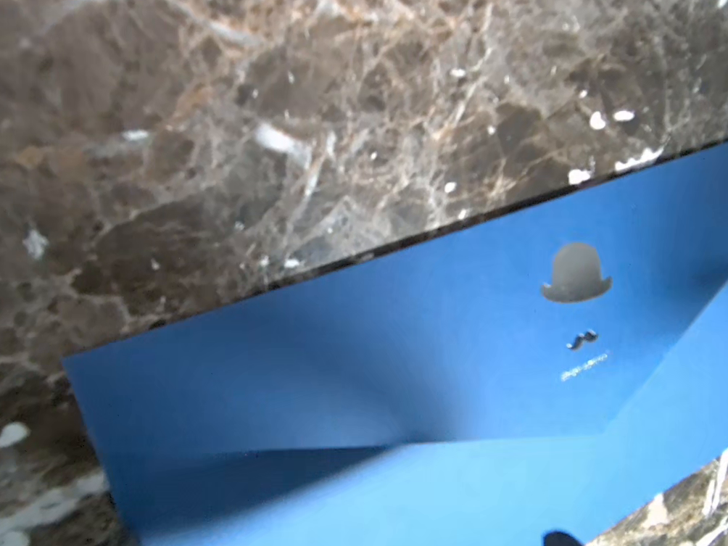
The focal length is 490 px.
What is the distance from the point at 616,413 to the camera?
15.5 centimetres

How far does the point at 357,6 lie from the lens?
89 mm

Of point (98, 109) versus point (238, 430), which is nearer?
point (98, 109)

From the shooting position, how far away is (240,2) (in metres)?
0.08

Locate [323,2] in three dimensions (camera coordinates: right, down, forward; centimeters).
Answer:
(-0.7, -4.4, 8.6)

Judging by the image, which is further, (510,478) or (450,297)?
(510,478)

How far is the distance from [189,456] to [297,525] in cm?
3.2

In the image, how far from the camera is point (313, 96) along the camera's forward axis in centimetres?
8.9

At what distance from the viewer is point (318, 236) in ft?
0.31

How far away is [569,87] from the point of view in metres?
0.12

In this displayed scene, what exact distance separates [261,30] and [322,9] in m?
0.01

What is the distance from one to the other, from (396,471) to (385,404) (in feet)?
0.06

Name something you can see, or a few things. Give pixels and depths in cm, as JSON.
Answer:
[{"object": "envelope", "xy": [397, 458], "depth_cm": 11.8}]

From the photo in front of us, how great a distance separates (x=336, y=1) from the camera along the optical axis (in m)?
0.09

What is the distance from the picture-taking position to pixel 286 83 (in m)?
0.09

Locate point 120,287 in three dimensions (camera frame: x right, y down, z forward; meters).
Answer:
(-0.042, 0.002, 0.080)

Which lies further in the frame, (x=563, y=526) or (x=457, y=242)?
(x=563, y=526)

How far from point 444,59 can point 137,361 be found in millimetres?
80
